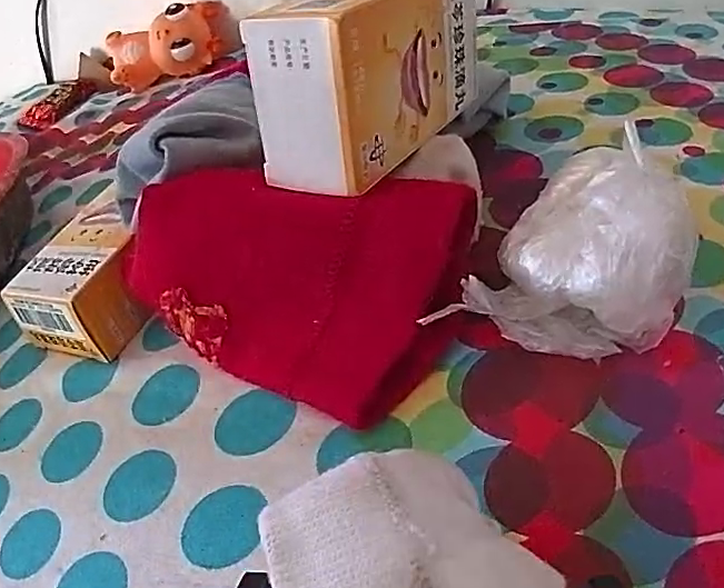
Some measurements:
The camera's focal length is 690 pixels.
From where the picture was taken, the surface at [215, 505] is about 0.169m away.
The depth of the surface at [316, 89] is 0.166m.
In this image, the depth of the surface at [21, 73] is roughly 0.563m.
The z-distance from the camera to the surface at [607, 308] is 0.157m.
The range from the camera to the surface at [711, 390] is 0.152m.
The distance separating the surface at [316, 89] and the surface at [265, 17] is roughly 0.024m.
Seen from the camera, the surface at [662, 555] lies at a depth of 0.124m.
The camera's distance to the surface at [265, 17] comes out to 0.164m.
